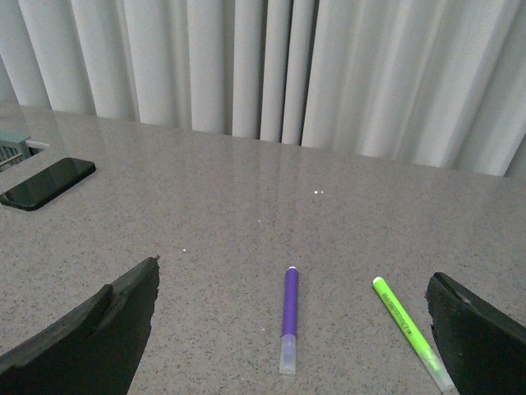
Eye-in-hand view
- Would you need to slide right to line up with the green marker? Return a boolean.
- True
- Still short of the green marker after the jaws advance 30 centimetres straight ahead? Return a boolean.
- False
